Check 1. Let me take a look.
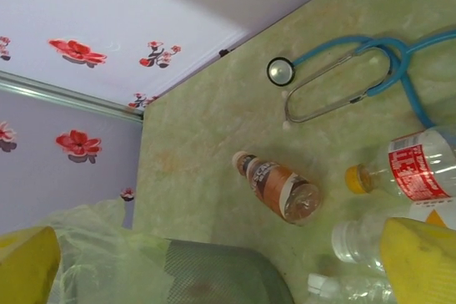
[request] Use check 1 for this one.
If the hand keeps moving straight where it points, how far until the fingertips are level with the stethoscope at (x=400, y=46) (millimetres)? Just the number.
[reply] 292
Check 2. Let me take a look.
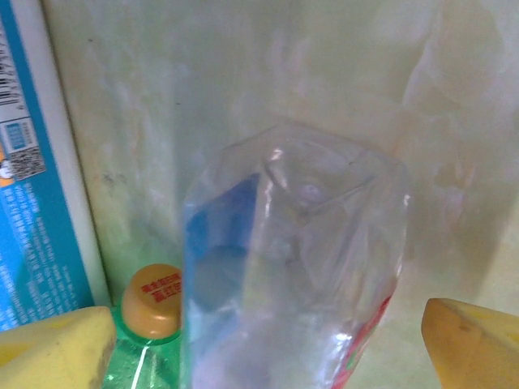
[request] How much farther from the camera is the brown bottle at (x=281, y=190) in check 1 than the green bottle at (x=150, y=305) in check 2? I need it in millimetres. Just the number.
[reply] 256
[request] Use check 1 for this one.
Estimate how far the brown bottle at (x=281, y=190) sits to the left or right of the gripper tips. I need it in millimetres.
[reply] right: 80
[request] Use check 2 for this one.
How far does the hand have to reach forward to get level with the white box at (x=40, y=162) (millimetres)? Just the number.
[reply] 66
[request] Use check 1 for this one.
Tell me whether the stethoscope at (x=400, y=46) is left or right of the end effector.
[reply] right
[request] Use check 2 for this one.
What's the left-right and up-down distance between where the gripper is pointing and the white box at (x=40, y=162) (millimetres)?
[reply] left: 102; up: 26
